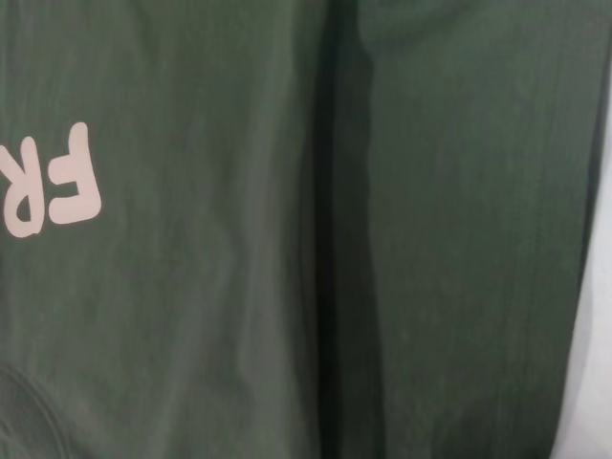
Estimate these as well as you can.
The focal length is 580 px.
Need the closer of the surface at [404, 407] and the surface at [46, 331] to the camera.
the surface at [404, 407]
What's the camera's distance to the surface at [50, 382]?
11.2 in
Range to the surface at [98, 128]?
11.1 in
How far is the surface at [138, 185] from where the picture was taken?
10.6 in
